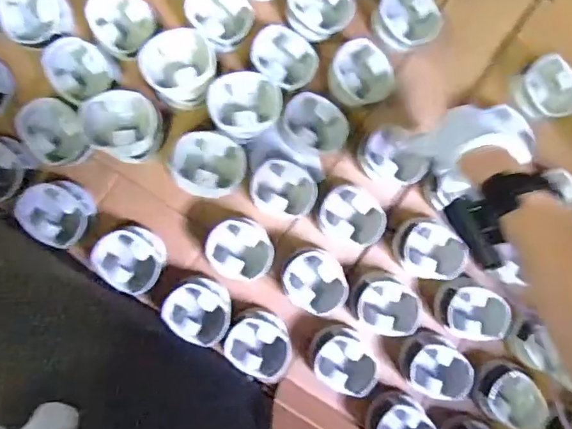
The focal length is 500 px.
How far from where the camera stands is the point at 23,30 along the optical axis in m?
0.549

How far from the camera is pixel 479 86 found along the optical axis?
0.660 metres

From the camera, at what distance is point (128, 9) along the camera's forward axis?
56.3cm

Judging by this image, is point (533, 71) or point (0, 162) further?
point (533, 71)

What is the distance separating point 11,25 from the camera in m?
0.541

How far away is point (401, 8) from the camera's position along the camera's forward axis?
59.2cm

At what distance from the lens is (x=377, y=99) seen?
602 mm

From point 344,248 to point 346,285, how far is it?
0.166ft

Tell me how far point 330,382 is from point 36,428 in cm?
44.6

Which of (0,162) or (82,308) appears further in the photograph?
(82,308)

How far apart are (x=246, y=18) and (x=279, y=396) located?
0.466m

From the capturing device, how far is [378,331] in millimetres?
626

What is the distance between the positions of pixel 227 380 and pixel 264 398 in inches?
2.26

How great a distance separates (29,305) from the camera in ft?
1.921

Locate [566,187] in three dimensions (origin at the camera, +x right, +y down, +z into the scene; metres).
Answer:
(0.350, -0.035, 0.620)

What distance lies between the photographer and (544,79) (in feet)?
2.024

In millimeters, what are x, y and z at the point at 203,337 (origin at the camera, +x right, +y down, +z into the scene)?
(-100, 148, 613)

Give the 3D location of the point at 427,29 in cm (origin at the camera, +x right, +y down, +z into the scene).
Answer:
(17.8, -23.2, 60.8)

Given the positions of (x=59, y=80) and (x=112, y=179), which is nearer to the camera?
(x=59, y=80)

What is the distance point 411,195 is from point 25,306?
0.488 m

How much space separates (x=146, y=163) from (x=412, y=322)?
0.384 m
